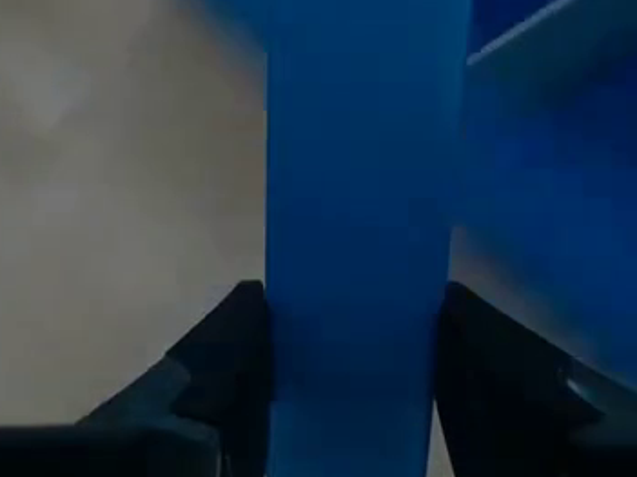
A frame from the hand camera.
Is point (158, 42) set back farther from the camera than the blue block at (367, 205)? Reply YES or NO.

YES.

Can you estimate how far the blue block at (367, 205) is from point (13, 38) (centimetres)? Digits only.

41.2

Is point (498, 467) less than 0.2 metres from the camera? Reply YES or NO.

YES.

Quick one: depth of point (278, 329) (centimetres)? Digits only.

9.4

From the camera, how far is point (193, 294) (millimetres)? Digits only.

358

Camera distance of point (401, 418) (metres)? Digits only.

0.097

